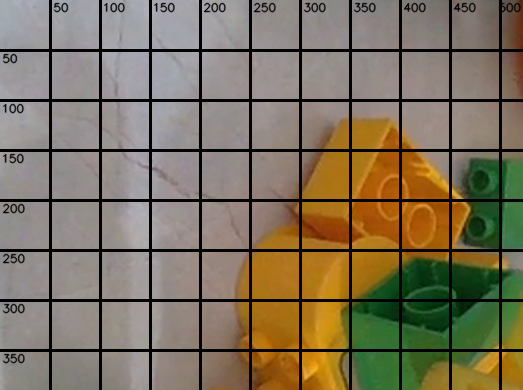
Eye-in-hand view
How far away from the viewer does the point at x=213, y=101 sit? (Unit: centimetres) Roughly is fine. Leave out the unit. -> 21
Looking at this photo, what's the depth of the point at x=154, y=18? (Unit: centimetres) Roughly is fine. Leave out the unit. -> 19
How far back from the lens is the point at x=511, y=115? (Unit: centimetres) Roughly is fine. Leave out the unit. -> 30
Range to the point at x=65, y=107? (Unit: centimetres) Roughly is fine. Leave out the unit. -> 18
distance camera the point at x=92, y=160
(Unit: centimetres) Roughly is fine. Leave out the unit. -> 18
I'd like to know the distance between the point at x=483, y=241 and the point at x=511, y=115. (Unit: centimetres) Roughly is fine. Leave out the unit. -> 5
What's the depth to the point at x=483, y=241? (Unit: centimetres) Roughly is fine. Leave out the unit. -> 28
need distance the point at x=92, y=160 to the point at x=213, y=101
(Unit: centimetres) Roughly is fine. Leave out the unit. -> 4
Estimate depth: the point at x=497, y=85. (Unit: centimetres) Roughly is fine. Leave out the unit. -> 29
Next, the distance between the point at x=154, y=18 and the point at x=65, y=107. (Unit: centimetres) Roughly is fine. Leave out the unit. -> 3
